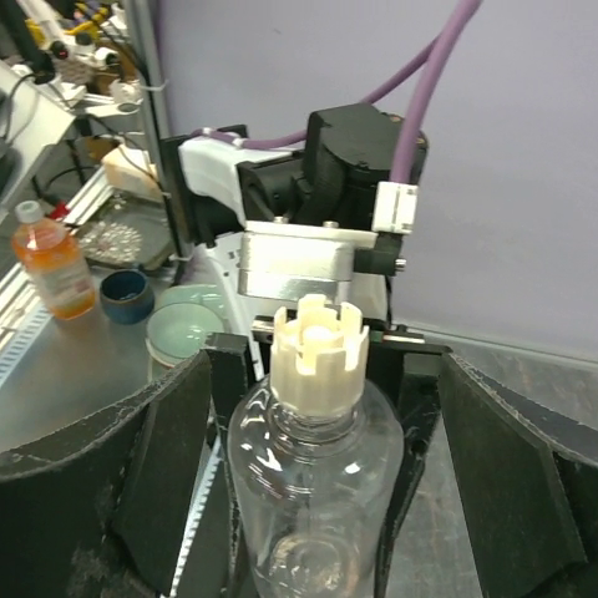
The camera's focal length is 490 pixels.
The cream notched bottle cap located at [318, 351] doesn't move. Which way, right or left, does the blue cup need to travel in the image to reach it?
right
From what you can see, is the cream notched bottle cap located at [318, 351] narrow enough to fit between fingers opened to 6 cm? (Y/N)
Y
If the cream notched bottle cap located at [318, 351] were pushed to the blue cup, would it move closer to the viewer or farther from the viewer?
farther
